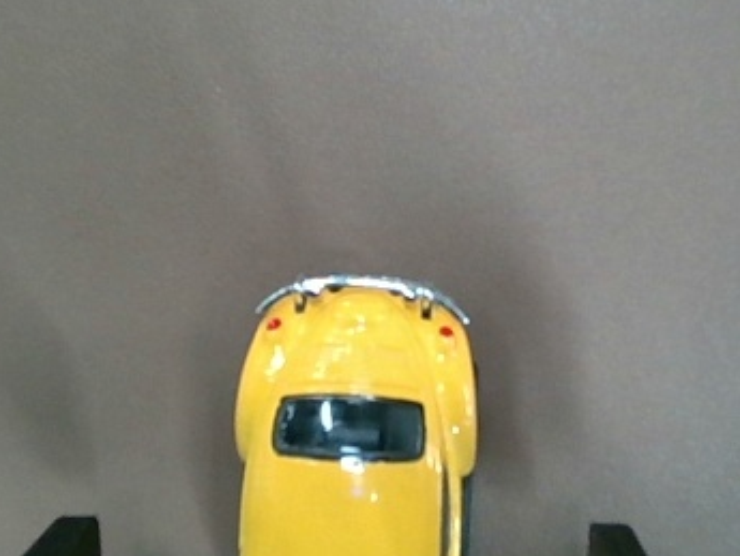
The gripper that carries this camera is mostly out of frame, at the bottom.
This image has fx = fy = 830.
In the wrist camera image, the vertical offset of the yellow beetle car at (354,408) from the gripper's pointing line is 4 centimeters up.
